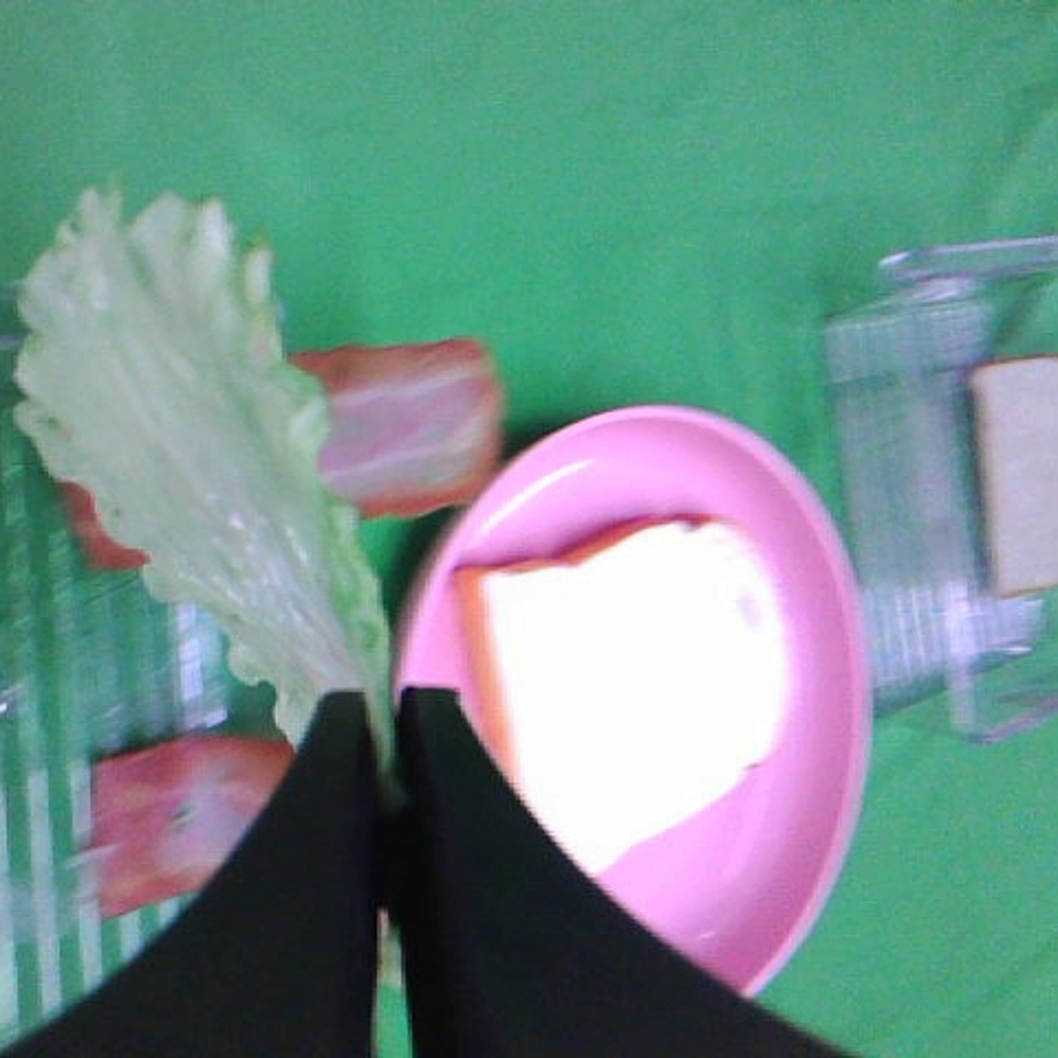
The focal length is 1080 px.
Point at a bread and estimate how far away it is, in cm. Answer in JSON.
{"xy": [627, 655], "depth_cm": 36.6}
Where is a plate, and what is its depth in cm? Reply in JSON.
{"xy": [732, 882], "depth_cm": 40.7}
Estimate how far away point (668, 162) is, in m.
0.435
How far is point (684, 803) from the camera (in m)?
0.377
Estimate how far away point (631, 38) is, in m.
0.429
